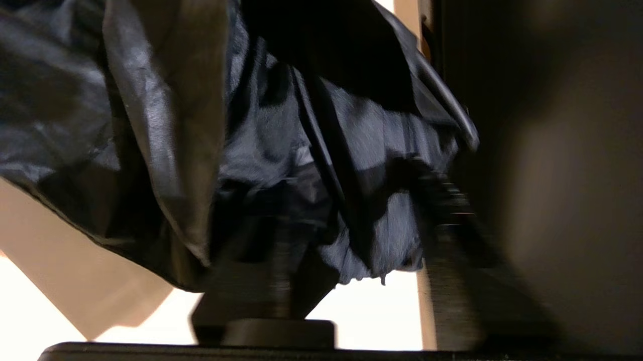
1. How far away does the spot at pixel [607, 250] sit from the point where this was shot?
around 30.8 centimetres
2. I want to know how far the spot at pixel [594, 169] is from the camera.
around 28.6 centimetres
3. Could you estimate how far the spot at pixel [596, 256] is from the camera?
around 31.7 centimetres
4. How far is the spot at pixel [575, 229] from me, looking through this camera?
around 31.8 centimetres
5. Depth estimate for the spot at pixel [585, 187], please.
around 29.7 centimetres
6. Find the real distance, not the image one, between the spot at pixel [575, 229] and the spot at pixel [606, 187].
around 5.2 centimetres
7. Tell me the distance from the viewpoint to the spot at pixel [606, 187].
around 28.7 centimetres
8. Find the distance between the spot at pixel [577, 207] and the camera.
around 30.8 centimetres
